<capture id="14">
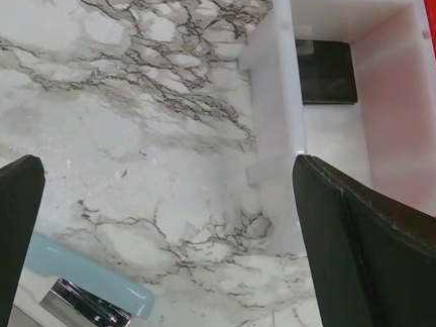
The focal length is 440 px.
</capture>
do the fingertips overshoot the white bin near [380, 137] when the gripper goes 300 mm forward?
yes

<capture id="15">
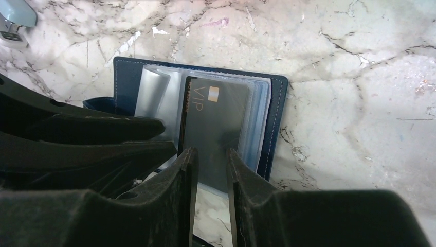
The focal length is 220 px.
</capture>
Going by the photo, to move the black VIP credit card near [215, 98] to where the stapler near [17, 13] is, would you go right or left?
left

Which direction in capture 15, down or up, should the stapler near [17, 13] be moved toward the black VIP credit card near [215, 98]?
down

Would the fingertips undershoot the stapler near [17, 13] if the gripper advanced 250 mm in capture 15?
no

